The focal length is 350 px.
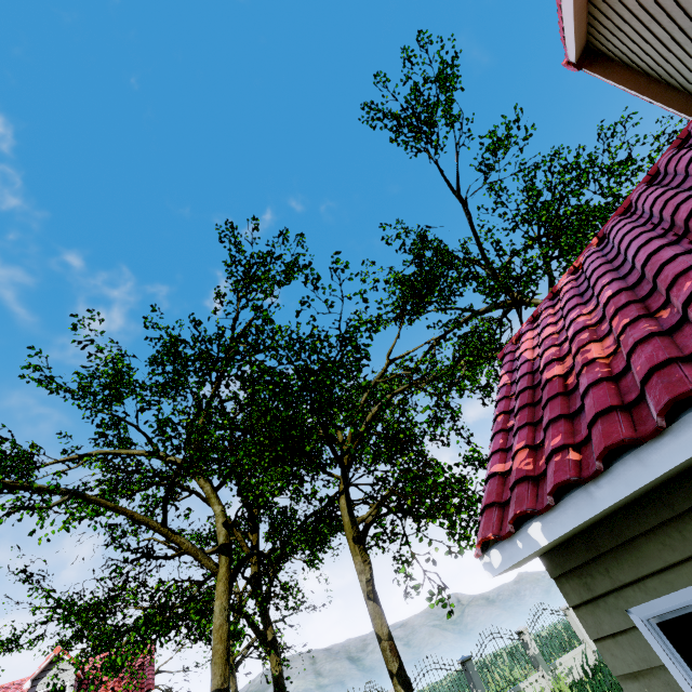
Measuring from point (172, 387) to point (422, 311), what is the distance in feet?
37.8

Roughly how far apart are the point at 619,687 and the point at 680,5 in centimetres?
1638

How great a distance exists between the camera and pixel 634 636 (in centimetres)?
288

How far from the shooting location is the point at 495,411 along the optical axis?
5.53m

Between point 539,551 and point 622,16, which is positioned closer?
point 539,551

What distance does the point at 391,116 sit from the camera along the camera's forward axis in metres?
24.1

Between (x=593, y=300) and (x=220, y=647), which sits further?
(x=220, y=647)

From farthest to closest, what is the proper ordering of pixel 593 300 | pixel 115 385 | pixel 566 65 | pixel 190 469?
pixel 115 385, pixel 190 469, pixel 566 65, pixel 593 300

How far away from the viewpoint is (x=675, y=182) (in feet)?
14.5

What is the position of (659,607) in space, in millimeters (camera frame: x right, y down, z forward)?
(2477, 2067, 2738)

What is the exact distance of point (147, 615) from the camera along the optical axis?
12.5m

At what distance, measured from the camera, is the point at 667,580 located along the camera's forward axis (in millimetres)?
2709

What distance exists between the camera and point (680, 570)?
2.65m

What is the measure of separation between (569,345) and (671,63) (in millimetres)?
5190

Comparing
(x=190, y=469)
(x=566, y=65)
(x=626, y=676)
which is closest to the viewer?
(x=626, y=676)

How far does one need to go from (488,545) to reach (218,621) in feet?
34.4

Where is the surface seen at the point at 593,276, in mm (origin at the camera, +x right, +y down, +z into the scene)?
(3551, -1002, 4973)

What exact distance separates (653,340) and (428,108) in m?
26.8

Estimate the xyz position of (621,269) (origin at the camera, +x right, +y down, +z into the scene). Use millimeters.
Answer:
(3517, -974, 4422)

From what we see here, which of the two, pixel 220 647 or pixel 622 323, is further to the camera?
pixel 220 647

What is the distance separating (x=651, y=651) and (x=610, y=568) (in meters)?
0.57

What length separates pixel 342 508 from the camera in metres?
13.3

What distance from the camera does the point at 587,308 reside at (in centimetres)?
466
